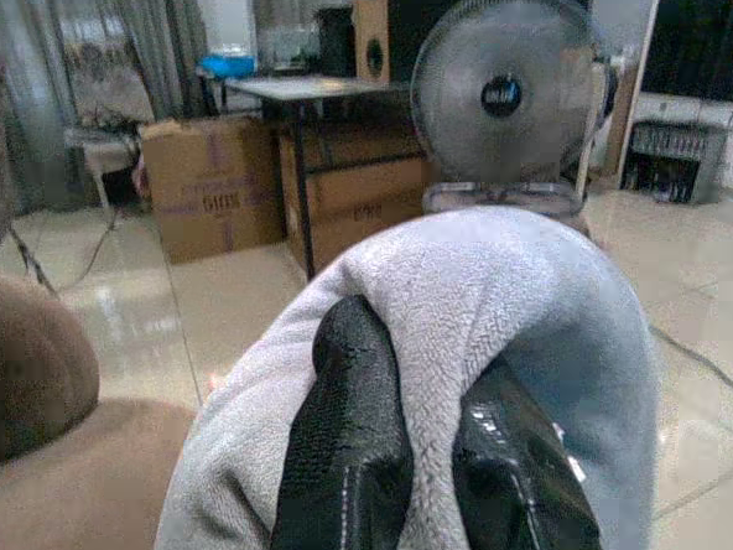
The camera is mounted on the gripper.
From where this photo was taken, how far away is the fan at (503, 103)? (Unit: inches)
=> 46.6 inches.
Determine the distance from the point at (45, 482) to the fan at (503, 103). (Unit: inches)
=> 44.2 inches.
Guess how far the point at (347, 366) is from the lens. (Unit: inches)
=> 2.7 inches.
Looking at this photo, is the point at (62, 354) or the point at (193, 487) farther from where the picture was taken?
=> The point at (62, 354).
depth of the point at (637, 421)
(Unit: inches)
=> 4.1 inches.
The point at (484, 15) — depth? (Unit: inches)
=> 46.6 inches.
